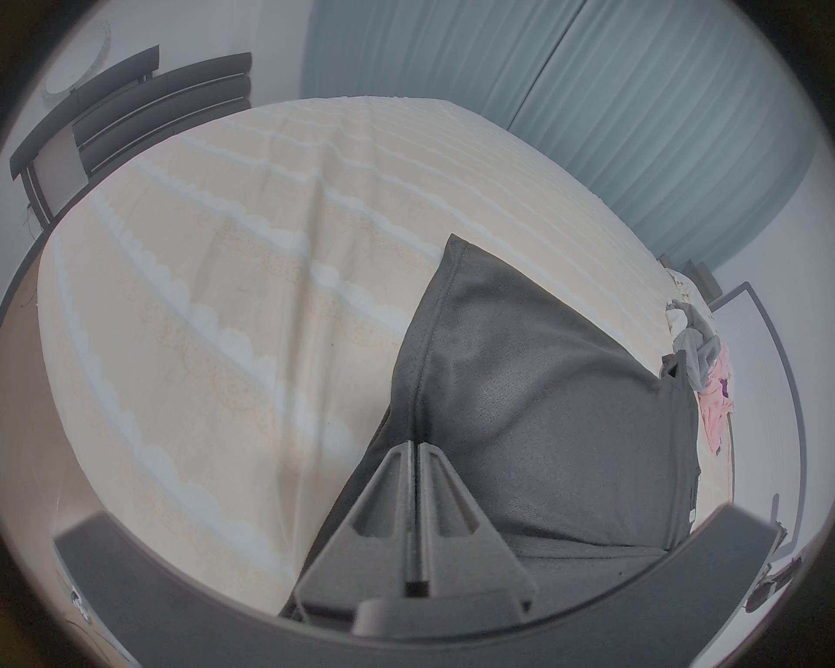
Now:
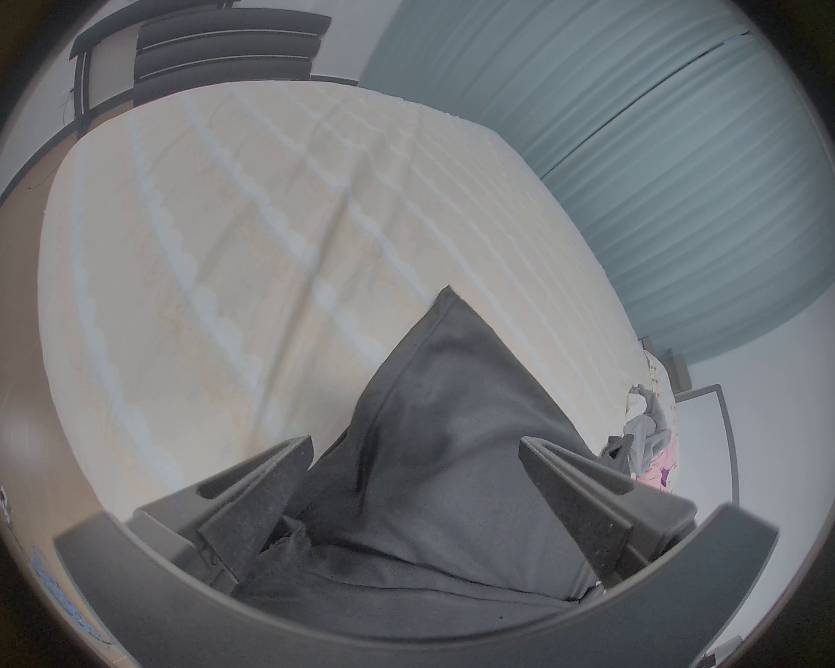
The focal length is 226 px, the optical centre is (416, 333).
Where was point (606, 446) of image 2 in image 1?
[662, 367]
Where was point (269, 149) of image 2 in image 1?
[233, 171]
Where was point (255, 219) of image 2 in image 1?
[236, 230]
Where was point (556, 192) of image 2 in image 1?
[526, 138]
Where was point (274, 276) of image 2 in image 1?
[268, 273]
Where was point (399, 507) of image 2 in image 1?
[474, 481]
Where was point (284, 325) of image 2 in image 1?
[291, 315]
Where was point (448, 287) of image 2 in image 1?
[452, 236]
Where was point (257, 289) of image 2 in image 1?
[254, 290]
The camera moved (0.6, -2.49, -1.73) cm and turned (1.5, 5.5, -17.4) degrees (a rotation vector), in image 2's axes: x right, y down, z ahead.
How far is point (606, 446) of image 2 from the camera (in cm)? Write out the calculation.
In image 1: (662, 367)
Lens distortion: too large to triangulate
Depth by eye ≈ 31.2 cm
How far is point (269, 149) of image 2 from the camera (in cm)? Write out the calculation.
In image 1: (233, 171)
Lens distortion: too large to triangulate
Depth by eye ≈ 17.0 cm
